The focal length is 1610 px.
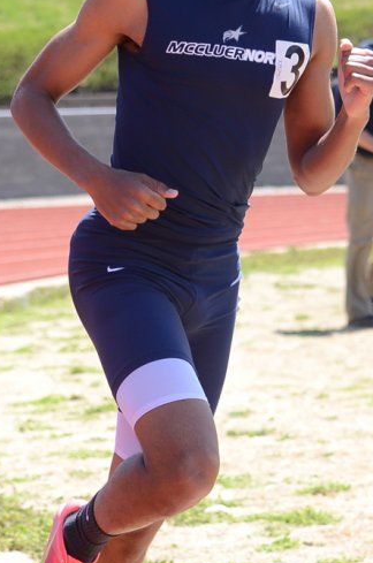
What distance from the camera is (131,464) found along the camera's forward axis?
4081mm

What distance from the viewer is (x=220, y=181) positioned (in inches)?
173

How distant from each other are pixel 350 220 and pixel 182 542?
6446mm

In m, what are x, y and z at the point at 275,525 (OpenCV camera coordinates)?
(0.39, 1.06, 6.96)

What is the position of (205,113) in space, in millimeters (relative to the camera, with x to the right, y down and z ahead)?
(51, -451, 4353)

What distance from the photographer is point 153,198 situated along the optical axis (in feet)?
13.6

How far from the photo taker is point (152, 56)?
432 centimetres

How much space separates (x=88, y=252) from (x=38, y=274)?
12.3 metres

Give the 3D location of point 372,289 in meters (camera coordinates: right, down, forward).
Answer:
(1.47, 0.06, 12.74)

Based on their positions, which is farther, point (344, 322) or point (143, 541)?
point (344, 322)

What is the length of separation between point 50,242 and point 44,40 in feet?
34.8

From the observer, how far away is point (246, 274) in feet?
53.2

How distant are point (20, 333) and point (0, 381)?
2.14m

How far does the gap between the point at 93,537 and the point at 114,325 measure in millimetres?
561

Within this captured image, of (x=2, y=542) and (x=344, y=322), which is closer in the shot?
(x=2, y=542)

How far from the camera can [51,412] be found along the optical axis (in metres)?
9.56

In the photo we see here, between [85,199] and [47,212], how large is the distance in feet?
7.18

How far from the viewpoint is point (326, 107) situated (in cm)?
480

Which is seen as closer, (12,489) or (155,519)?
(155,519)

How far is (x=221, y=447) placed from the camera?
8557 millimetres

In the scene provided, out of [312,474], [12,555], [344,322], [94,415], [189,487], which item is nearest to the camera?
[189,487]

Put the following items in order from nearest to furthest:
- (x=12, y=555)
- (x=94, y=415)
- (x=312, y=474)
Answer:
(x=12, y=555) < (x=312, y=474) < (x=94, y=415)

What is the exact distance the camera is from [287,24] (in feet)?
14.7
